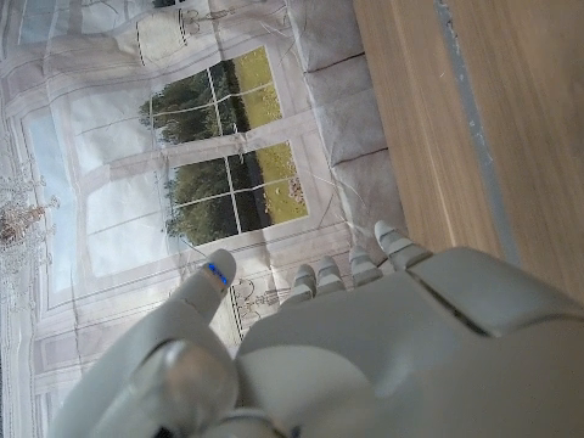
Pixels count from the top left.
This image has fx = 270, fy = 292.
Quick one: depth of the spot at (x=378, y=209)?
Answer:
Looks like 19.1 inches.
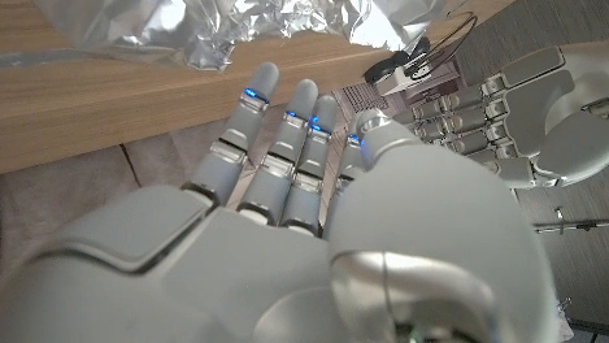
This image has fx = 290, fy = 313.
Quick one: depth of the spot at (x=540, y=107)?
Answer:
Looks like 9.6 inches.
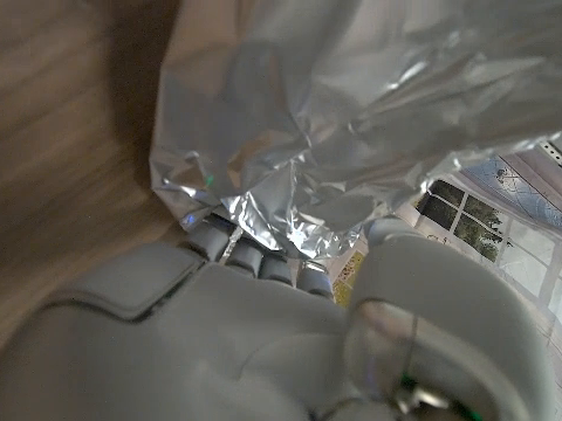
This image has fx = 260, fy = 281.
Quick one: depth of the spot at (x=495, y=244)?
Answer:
Looks like 24.6 inches.
